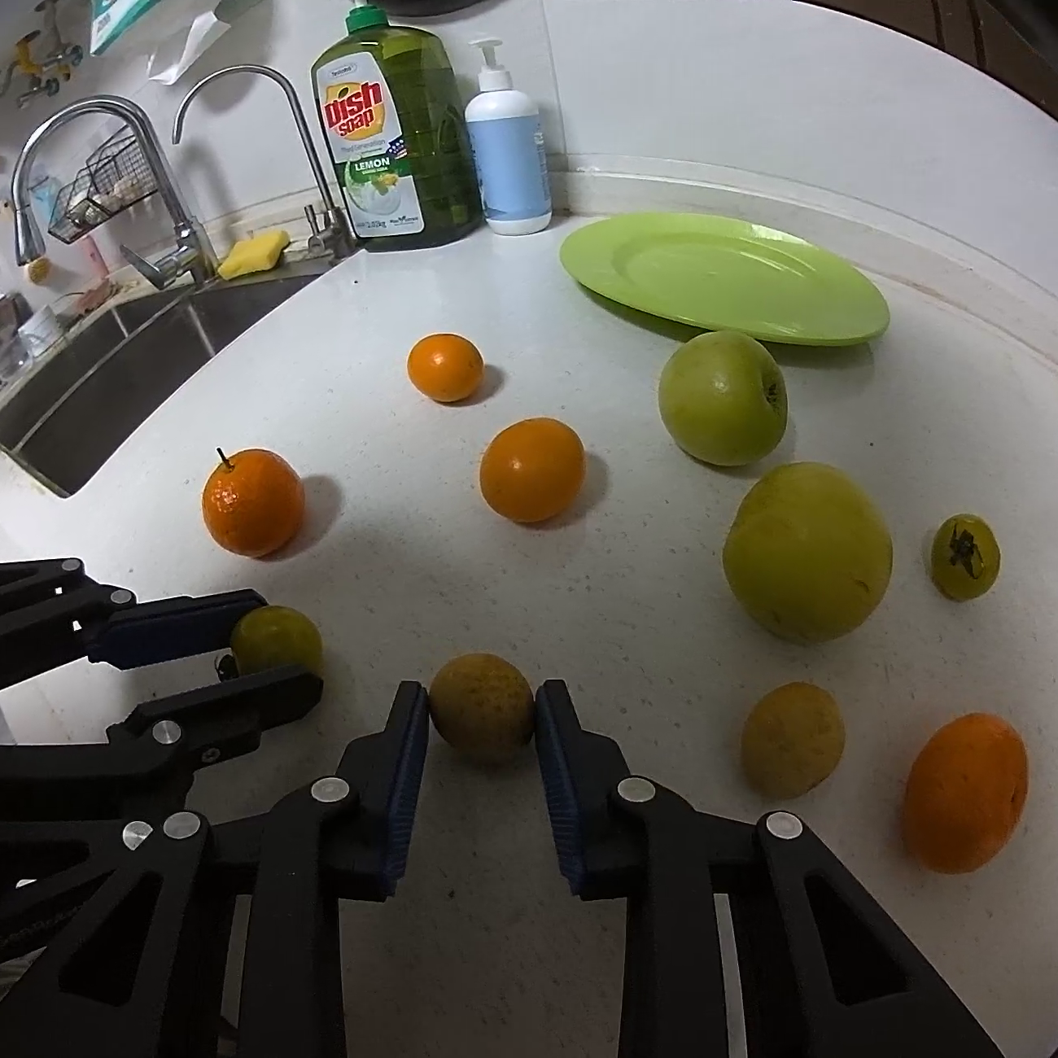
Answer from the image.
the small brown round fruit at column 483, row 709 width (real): 2.8 cm
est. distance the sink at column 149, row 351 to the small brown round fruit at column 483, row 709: 57.2 cm
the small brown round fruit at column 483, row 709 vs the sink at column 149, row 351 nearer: the small brown round fruit
